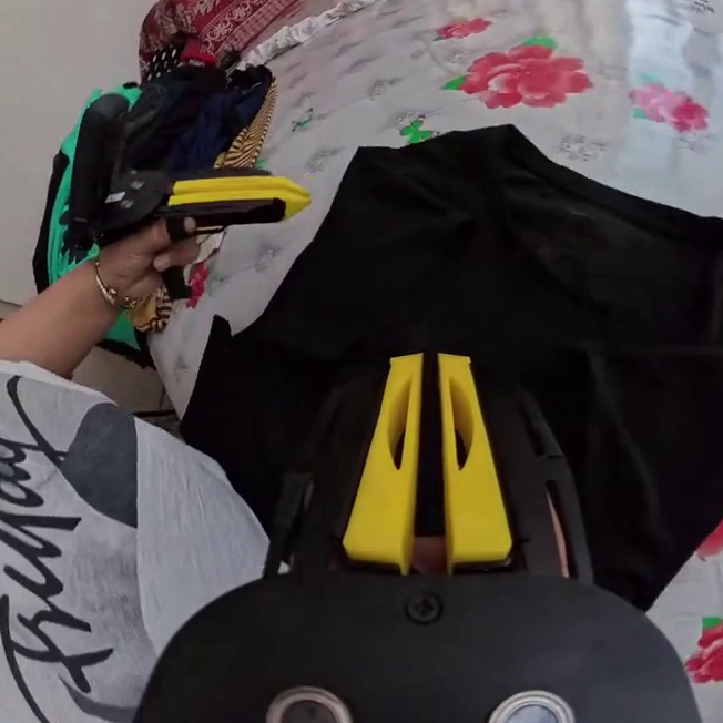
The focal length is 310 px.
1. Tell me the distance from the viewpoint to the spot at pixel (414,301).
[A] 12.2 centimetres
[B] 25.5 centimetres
B
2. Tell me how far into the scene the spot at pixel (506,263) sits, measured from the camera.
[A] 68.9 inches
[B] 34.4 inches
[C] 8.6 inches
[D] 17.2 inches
C
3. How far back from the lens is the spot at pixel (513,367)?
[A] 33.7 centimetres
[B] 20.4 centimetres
B
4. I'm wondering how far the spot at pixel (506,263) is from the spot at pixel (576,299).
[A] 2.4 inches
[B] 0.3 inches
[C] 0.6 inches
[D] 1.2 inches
A
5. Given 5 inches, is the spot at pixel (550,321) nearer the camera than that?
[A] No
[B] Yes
A
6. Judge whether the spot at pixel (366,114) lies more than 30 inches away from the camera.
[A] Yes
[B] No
B
